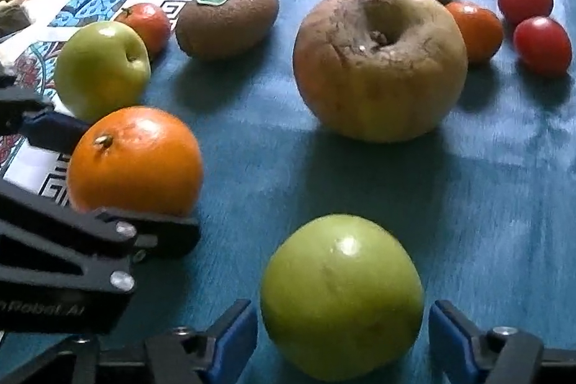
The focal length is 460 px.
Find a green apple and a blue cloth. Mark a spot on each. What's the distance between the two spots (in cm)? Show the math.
Green apple: at (341, 290), depth ≈ 12.7 cm
Blue cloth: at (542, 214), depth ≈ 18.6 cm
Offset across the image ≈ 8.8 cm
Depth offset = 18.6 - 12.7 = 5.9 cm
Total distance = √(offset across the image² + depth offset²) = √(8.8² + 5.9²) = 10.6 cm
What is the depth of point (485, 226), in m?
0.186
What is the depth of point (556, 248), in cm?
17.7
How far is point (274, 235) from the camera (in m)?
0.193
